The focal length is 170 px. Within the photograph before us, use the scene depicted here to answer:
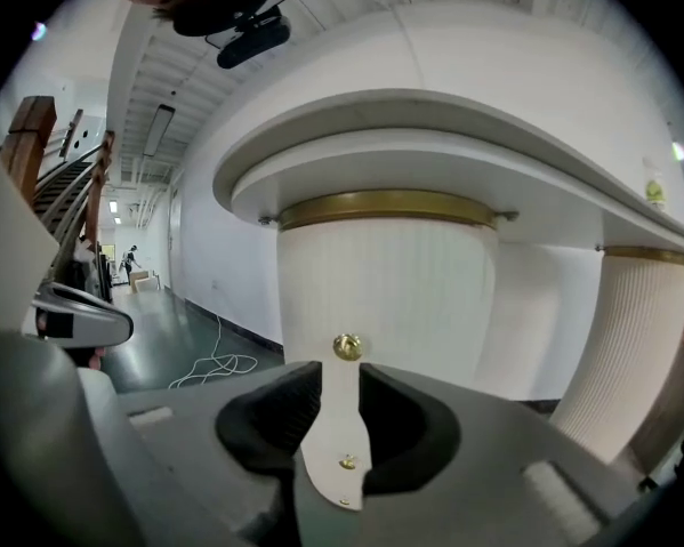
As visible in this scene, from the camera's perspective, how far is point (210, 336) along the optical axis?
1.213m

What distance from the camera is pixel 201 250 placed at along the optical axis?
1.531 metres

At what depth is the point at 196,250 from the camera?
62.95 inches

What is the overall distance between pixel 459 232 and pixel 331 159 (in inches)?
5.02

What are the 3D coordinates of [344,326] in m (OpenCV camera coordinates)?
(0.002, 0.050, 0.159)

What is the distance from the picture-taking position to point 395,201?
13.8 centimetres

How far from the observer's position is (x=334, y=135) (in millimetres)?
89

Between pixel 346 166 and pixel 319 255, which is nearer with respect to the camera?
pixel 346 166

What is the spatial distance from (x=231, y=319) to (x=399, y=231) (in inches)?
63.90

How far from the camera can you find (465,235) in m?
0.143

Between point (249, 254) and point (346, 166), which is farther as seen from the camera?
point (249, 254)

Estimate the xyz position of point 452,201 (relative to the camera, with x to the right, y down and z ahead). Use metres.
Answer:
(0.101, -0.066, 0.136)

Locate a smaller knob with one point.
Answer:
(345, 460)

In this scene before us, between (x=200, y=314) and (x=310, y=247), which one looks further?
(x=200, y=314)

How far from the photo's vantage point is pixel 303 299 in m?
0.180

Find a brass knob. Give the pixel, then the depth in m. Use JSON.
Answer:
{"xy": [347, 347], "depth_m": 0.149}

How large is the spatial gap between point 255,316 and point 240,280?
29.9cm

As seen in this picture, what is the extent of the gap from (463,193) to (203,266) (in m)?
2.082

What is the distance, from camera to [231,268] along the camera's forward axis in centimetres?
123.5
